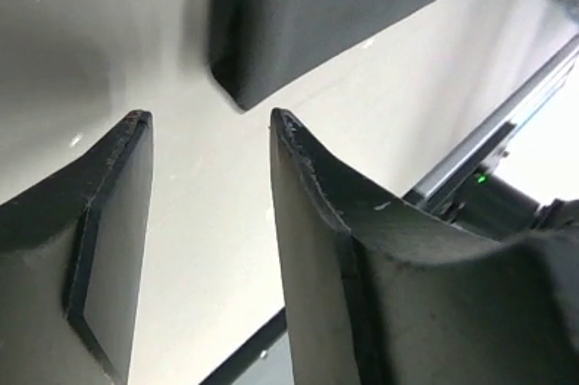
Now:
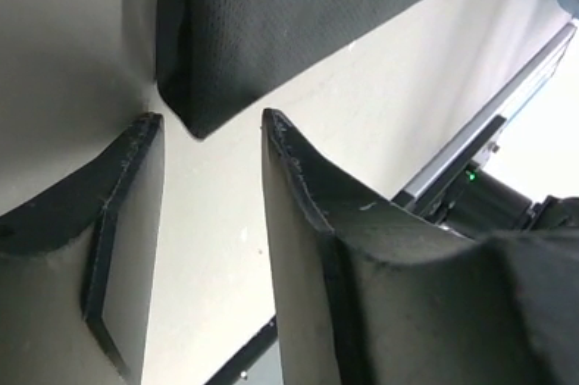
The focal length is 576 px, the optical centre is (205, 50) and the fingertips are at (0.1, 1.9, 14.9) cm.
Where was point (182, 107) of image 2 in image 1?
[229, 85]
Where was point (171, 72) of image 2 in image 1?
[221, 55]
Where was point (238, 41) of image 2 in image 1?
[278, 31]
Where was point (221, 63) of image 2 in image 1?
[263, 48]
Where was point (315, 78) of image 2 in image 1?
[335, 72]
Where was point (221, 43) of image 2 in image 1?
[264, 31]
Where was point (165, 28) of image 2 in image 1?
[218, 18]
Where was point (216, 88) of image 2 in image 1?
[258, 69]
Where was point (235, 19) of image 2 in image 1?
[277, 12]
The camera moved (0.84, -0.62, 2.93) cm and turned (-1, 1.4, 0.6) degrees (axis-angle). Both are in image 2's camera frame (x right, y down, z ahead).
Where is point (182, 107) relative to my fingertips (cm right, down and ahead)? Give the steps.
In image 1: (229, 85)
Lens distortion: small
With the camera's turn undone = (229, 85) rotated by (1, -1.4, -0.6) degrees = (215, 75)
Parallax in x = 215 - 182 = 33 px
Pixels from centre = 215 - 205 = 10 px
Depth = (focal length × move right - pixels from centre × move ahead) / parallax = (576 × 0.84 - 10 × 2.93) / 33 = (483.84 - 29.3) / 33 = 454.54 / 33 = 13.8 cm
Right of the camera = (x - centre x) × depth / focal length = (182 - 205) × 13.8 / 576 = -0.6 cm
Down from the camera = (y - centre y) × depth / focal length = (107 - 50) × 13.8 / 576 = 1.4 cm
Offset = (right, down, depth) - fingertips = (-0.6, 1.4, 13.8) - (0.1, 1.9, 14.9) = (-0.7, -0.5, -1.1) cm
Between the fingers? maybe
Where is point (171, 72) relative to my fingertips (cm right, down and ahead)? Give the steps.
In image 1: (221, 55)
Lens distortion: small
With the camera's turn undone = (221, 55) rotated by (1, -1.4, -0.6) degrees = (207, 45)
Parallax in x = 207 - 171 = 36 px
Pixels from centre = 207 - 205 = 2 px
Depth = (focal length × move right - pixels from centre × move ahead) / parallax = (576 × 0.84 - 2 × 2.93) / 36 = (483.84 - 5.86) / 36 = 477.98 / 36 = 13.3 cm
Right of the camera = (x - centre x) × depth / focal length = (171 - 205) × 13.3 / 576 = -0.8 cm
Down from the camera = (y - centre y) × depth / focal length = (72 - 50) × 13.3 / 576 = 0.5 cm
Offset = (right, down, depth) - fingertips = (-0.8, 0.5, 13.3) - (0.1, 1.9, 14.9) = (-0.9, -1.4, -1.6) cm
Between the fingers? no
